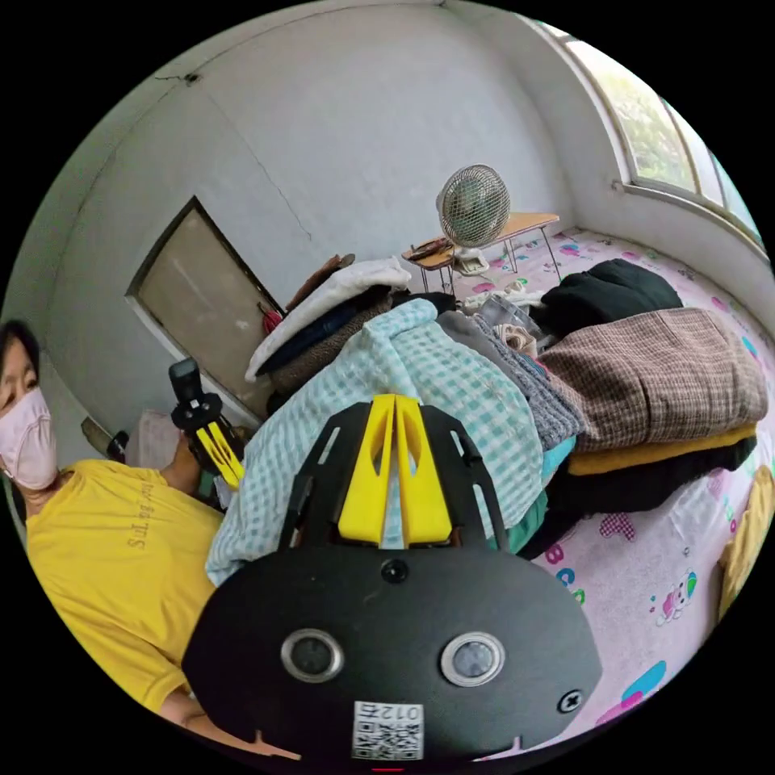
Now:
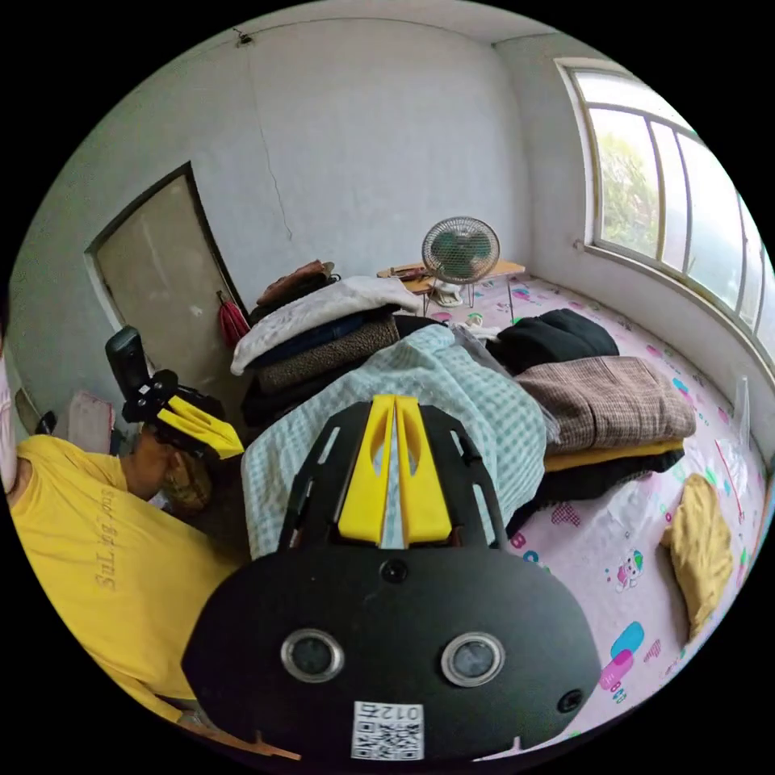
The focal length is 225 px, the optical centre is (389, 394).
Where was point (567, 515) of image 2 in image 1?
[620, 525]
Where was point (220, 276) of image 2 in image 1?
[256, 289]
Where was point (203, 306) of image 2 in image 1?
[247, 319]
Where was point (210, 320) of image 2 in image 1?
[256, 330]
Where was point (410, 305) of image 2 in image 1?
[397, 283]
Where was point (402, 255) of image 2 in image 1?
[427, 229]
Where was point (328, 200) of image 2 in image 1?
[337, 193]
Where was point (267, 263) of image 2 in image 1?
[295, 267]
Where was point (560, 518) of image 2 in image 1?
[611, 528]
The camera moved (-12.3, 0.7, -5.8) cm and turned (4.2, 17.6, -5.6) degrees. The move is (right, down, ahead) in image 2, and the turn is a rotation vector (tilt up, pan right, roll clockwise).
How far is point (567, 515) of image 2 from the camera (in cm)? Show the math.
Same point in image 1: (620, 525)
Lens distortion: too large to triangulate
Depth ≈ 42.4 cm
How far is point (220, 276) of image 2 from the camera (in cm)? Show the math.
Same point in image 1: (256, 289)
Lens distortion: too large to triangulate
Depth ≈ 97.1 cm
